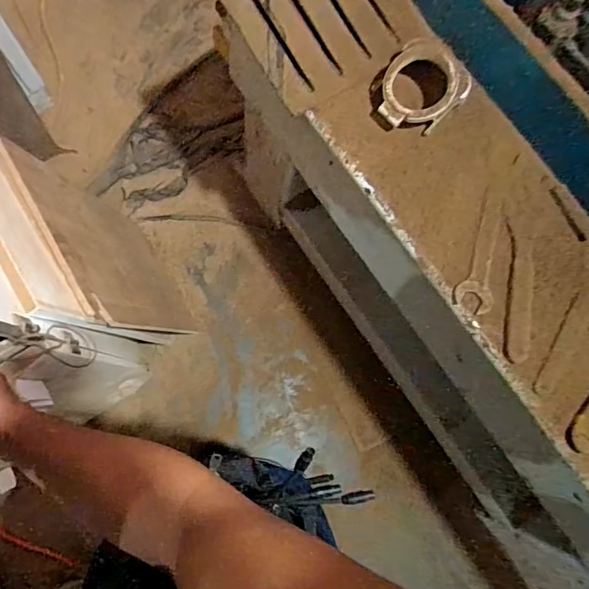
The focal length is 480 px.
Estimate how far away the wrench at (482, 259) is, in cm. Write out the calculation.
Opposite edges: (502, 205), (463, 313)
Physical size across the view ≈ 17.8 cm
Size in pixels = √((502 - 463)² + (313 - 205)²) = 115 px
Distance = focal length · physical size / size in pixels = 480 · 17.8 / 115 = 74.3 cm
